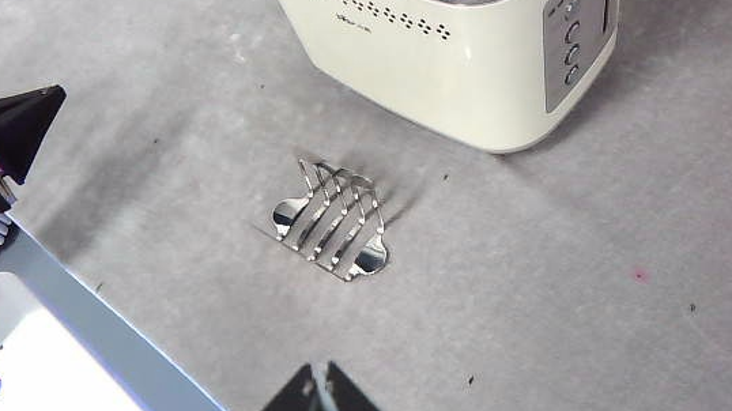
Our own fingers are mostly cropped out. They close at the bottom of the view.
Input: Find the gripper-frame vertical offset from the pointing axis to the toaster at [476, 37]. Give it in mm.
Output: 64 millimeters up
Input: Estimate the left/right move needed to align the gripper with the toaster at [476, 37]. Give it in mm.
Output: 89 millimeters right
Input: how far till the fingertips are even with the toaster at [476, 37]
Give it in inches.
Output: approximately 10.6 inches
